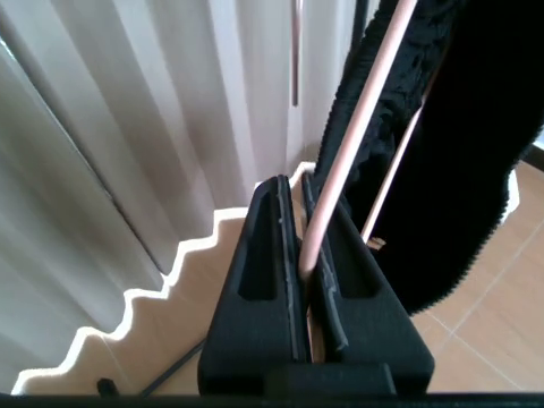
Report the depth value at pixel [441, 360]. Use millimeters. 1169 millimeters
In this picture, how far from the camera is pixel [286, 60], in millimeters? 968 millimeters
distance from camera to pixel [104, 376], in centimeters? 111.2 centimeters
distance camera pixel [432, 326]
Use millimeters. 1258 millimeters
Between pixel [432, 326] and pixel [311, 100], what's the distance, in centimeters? 86.4 centimeters
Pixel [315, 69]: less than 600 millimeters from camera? nope
